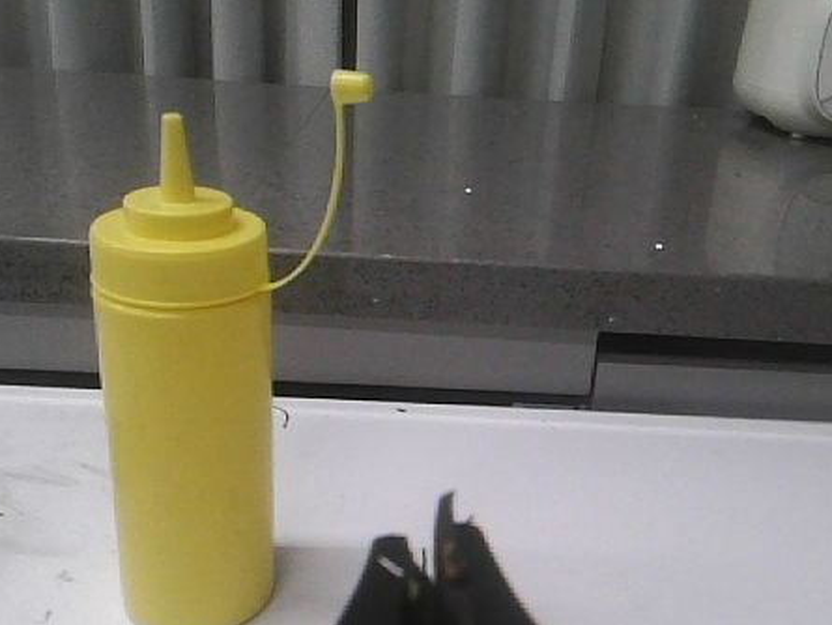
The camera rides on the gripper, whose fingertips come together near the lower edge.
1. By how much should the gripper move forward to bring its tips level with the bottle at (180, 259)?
The bottle at (180, 259) is 20 cm ahead.
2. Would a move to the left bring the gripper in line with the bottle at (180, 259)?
Yes.
